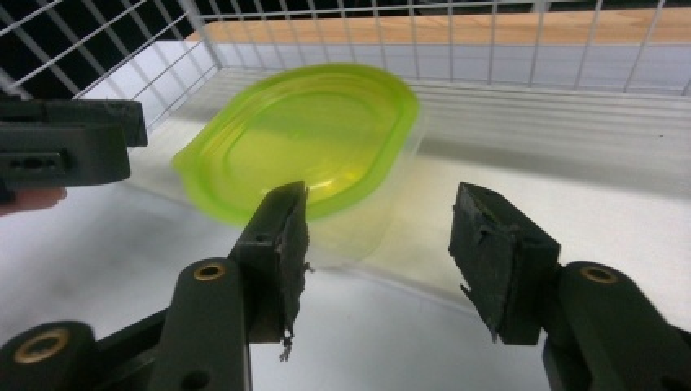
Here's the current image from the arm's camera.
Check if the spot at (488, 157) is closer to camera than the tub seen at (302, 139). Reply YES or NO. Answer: NO.
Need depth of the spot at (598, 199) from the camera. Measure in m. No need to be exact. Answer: It's about 0.17 meters away.
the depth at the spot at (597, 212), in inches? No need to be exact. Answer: About 6 inches.
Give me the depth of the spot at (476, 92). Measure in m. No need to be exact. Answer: Somewhere near 0.24 meters.
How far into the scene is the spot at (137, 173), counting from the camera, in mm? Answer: Its depth is about 277 millimeters.
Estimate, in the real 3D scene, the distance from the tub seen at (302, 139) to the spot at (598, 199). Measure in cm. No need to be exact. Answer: ~14 centimeters
